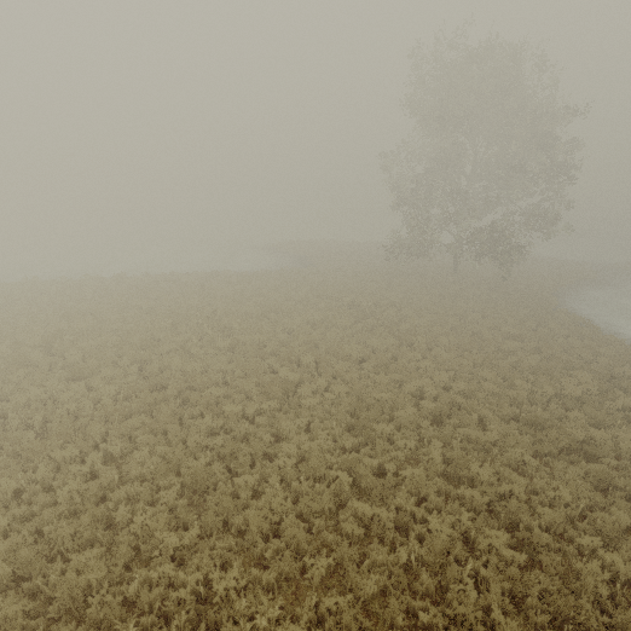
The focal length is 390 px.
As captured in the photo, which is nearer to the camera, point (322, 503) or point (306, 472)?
point (322, 503)

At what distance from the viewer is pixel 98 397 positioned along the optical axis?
12914mm

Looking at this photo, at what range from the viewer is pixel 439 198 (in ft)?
98.1

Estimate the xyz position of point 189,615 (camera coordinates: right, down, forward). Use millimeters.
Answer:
(-2038, 4831, 6314)

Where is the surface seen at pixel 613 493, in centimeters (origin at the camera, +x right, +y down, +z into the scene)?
(748, 446, 985)

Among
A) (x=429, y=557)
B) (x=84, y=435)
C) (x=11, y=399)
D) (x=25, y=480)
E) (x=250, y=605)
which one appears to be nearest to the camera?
(x=250, y=605)

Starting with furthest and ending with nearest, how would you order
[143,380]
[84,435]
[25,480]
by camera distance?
1. [143,380]
2. [84,435]
3. [25,480]

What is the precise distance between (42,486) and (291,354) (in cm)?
933

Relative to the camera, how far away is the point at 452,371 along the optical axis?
52.0ft

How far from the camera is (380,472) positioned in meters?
10.6

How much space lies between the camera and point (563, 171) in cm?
2575

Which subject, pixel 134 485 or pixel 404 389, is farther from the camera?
pixel 404 389

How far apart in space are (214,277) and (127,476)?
21632 mm

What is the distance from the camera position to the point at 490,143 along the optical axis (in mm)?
30019

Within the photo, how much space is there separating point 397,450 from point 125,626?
25.2 ft

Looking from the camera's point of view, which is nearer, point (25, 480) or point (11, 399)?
point (25, 480)

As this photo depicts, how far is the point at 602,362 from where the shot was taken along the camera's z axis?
17.4 meters

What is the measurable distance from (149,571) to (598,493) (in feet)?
33.9

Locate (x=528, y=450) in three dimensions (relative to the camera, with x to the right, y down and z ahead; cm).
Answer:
(617, 389, 1132)

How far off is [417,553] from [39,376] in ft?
43.5

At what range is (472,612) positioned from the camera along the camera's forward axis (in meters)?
7.04
